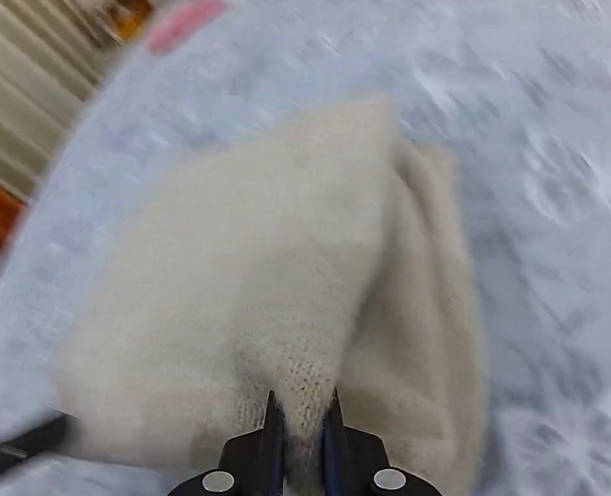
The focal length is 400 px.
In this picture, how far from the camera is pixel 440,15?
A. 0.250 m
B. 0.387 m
B
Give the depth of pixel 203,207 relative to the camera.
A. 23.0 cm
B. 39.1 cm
A
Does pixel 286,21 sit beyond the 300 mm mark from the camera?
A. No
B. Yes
B
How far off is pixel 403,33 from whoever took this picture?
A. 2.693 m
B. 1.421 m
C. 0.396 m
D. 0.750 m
C
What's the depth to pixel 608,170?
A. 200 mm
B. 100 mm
A
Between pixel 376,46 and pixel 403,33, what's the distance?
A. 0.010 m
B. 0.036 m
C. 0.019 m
B
